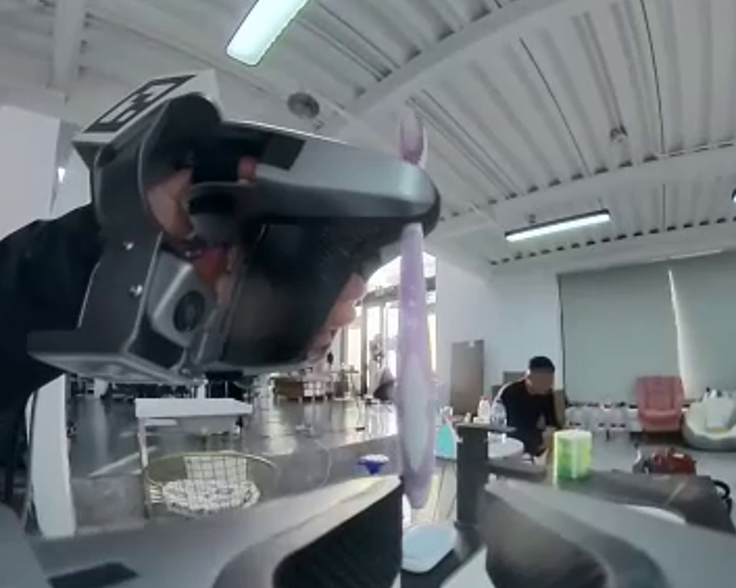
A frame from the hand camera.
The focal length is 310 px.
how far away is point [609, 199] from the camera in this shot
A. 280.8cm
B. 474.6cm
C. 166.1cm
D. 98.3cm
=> A.
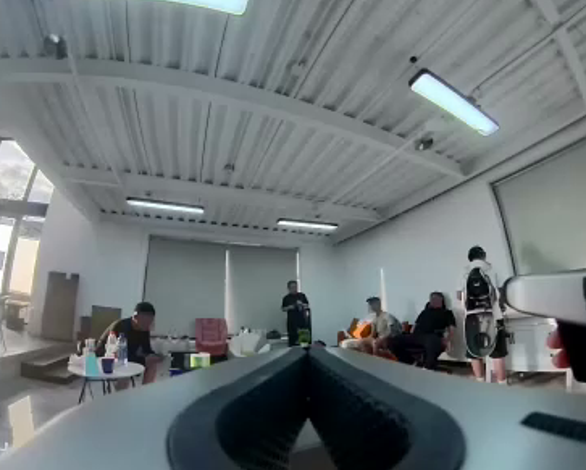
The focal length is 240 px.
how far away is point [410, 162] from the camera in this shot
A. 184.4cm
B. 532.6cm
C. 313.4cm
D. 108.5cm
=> C.
